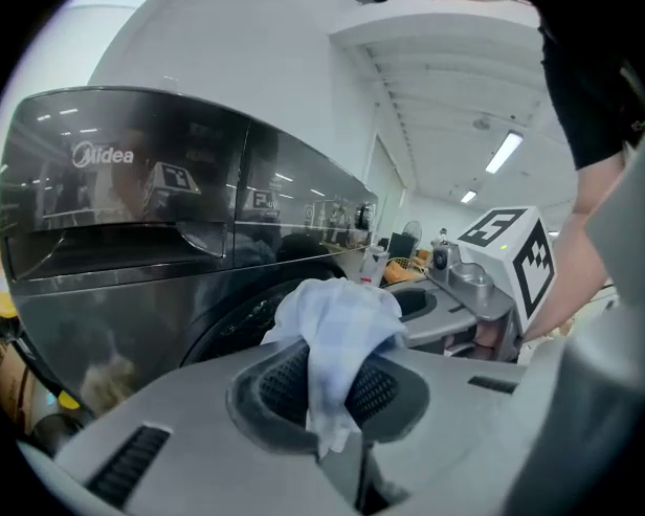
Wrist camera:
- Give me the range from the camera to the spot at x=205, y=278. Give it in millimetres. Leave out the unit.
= 113
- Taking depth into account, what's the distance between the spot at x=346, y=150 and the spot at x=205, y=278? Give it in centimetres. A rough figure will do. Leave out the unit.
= 167
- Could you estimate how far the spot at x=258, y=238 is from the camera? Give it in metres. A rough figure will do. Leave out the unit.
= 0.14
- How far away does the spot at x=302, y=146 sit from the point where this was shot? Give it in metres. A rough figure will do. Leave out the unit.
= 0.14
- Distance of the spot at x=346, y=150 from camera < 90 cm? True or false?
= false
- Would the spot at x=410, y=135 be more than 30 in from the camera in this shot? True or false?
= true
